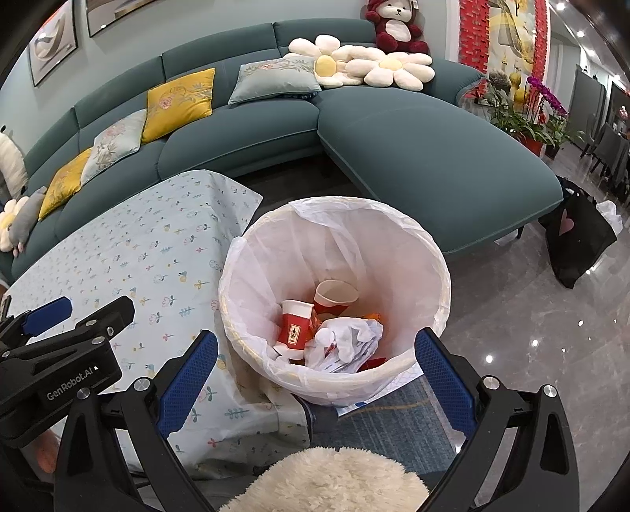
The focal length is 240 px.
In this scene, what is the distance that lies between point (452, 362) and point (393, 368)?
0.112 metres

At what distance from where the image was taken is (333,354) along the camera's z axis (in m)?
0.304

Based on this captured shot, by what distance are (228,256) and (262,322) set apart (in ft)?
0.344

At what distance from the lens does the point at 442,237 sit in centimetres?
44.2

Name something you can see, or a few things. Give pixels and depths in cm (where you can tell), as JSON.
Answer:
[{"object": "blue mat", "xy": [397, 425], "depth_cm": 50.1}, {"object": "white liner", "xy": [429, 252], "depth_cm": 25.9}, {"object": "black bag", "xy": [575, 240]}, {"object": "fluffy cream rug", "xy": [330, 480]}, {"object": "teal corner sofa", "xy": [414, 149], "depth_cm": 53.7}]

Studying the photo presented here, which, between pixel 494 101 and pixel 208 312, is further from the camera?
pixel 494 101

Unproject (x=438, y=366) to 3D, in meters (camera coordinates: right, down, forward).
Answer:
(0.049, 0.041, 0.083)

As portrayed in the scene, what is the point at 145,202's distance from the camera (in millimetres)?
443

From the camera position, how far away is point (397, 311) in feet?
1.167

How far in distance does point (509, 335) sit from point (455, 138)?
0.659m

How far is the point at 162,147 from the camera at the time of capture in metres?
0.836

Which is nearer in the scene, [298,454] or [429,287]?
[298,454]

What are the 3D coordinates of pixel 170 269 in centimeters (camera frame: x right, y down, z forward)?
(-20.9, 0.6, 30.6)

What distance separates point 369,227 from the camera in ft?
1.078

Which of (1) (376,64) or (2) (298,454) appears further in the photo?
(1) (376,64)

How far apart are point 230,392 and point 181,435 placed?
0.076 metres

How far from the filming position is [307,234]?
34.5 centimetres

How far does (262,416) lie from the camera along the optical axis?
0.685 feet
